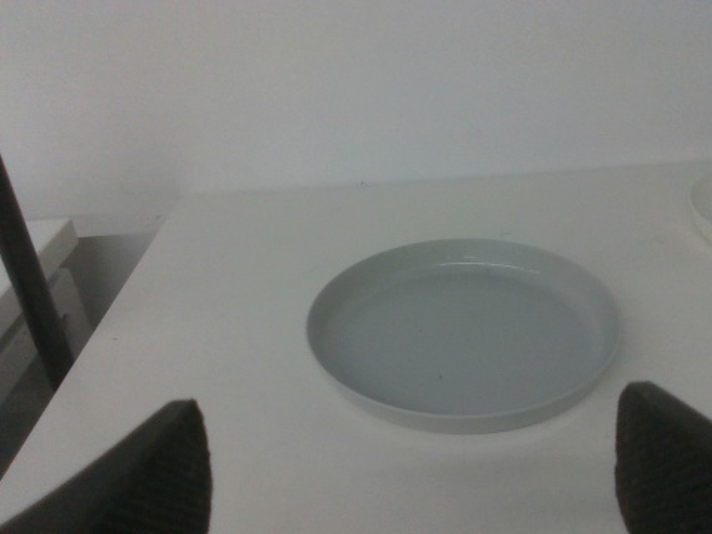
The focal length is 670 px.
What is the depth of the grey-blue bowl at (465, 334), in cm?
38.4
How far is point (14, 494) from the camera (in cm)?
31.9
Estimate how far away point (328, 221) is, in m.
0.569
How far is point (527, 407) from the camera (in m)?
0.325
